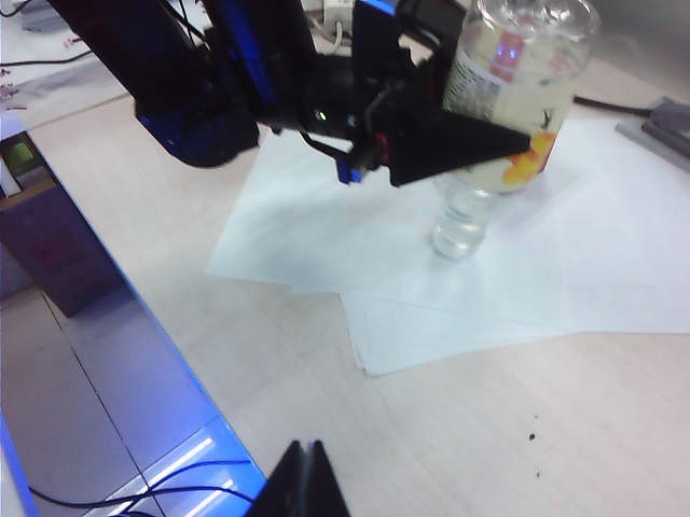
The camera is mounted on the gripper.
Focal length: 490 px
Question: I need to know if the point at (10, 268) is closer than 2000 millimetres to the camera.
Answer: Yes

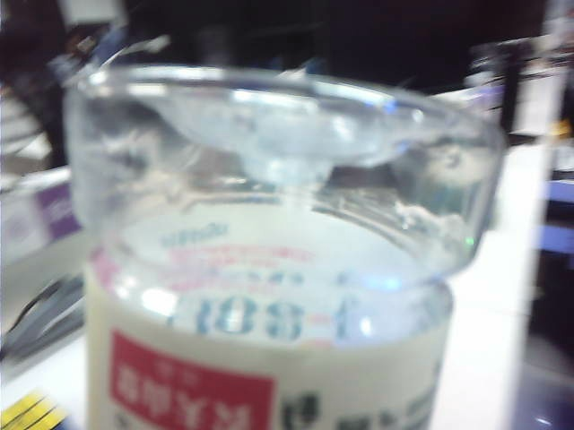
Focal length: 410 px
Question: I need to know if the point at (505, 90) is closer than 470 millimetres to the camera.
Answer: No

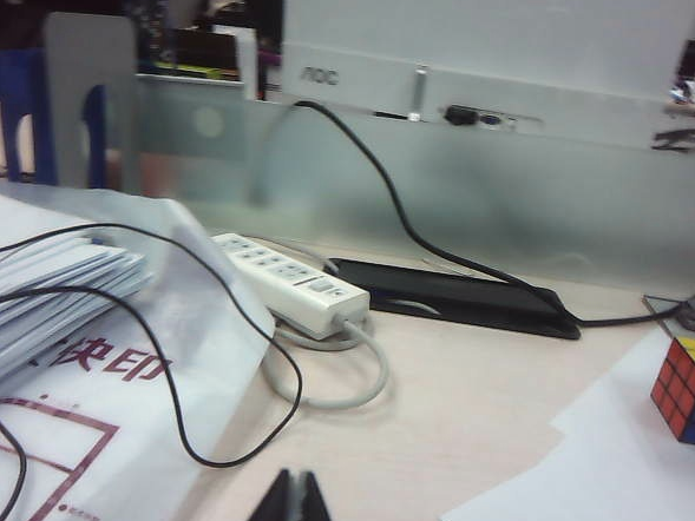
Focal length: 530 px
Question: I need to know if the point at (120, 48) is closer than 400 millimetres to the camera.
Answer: No

